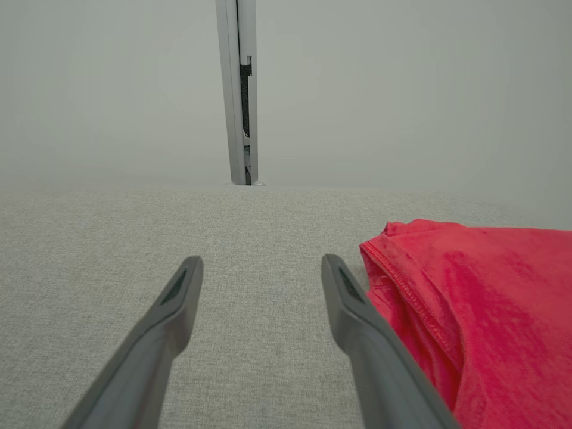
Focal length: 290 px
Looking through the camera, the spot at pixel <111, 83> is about 59.8 centimeters away.
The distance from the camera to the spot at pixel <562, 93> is 62.6 centimeters.
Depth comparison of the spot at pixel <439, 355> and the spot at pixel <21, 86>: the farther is the spot at pixel <21, 86>.
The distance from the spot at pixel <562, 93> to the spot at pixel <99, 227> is 85.5 centimeters.
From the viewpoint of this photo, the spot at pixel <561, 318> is 16.0 centimeters away.
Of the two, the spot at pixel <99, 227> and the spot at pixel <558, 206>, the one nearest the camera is the spot at pixel <99, 227>.
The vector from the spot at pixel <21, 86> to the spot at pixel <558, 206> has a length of 124.8 centimeters.
